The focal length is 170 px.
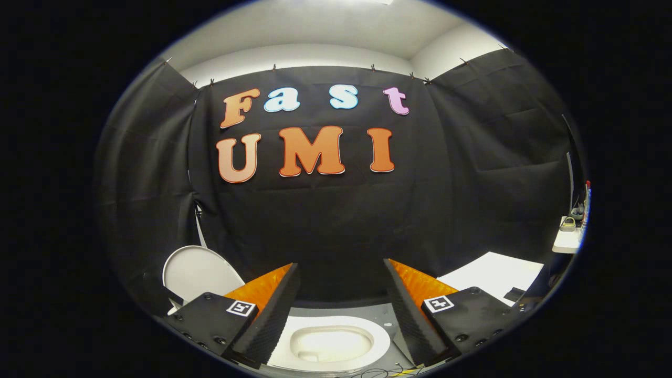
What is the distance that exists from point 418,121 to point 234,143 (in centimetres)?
125.5

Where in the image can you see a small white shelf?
(566, 241)

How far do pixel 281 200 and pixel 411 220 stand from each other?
0.861 m

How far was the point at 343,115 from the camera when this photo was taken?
3.092 ft

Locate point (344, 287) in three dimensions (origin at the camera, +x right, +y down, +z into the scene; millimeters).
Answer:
(26, 853, 1108)

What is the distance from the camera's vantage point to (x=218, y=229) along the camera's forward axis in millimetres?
953

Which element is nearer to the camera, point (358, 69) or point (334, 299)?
point (358, 69)

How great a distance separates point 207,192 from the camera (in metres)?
0.860

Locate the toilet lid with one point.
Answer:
(197, 273)

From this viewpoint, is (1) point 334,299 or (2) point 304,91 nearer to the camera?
(2) point 304,91

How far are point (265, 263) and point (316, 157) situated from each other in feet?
3.030

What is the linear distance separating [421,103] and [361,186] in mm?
893

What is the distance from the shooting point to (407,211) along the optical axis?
106.7 cm

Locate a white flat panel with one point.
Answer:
[493, 273]

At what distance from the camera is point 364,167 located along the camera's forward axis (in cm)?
99.8

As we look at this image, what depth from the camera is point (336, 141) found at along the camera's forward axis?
95.3 centimetres

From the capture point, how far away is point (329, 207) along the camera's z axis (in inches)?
39.48

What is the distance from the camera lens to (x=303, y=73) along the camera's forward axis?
867 millimetres

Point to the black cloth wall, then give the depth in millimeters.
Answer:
[336, 220], 1017 millimeters

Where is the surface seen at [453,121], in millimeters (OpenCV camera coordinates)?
(824, -586, 929)
